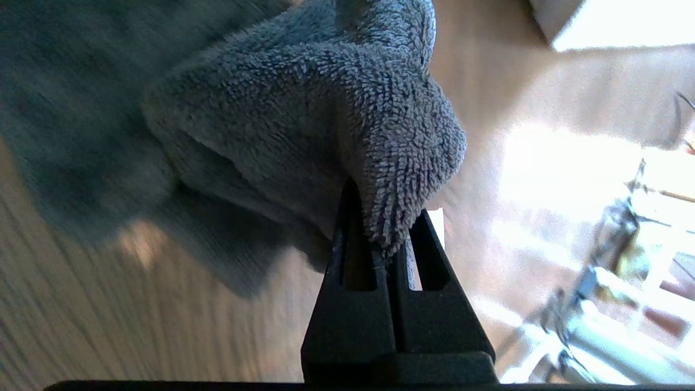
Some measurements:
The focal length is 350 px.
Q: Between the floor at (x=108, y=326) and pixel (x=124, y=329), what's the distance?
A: It comes to 0.8 centimeters.
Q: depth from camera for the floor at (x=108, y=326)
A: The floor at (x=108, y=326) sits about 17.3 centimeters away.
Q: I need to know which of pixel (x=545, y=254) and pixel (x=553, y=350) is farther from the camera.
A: The farther one is pixel (x=553, y=350).
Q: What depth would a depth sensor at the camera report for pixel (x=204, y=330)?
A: Roughly 21.5 centimeters.
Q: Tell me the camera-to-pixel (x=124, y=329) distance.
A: Pixel (x=124, y=329) sits about 17.9 centimeters away.
